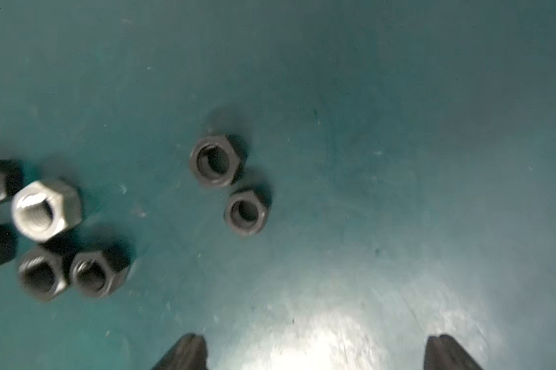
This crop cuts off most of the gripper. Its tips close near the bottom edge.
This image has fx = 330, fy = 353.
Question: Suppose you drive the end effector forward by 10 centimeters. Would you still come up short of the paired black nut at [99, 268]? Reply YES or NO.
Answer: NO

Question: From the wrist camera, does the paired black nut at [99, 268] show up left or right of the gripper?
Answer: left

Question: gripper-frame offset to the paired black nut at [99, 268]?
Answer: 10.1 centimeters left, then 2.4 centimeters down, then 6.1 centimeters forward

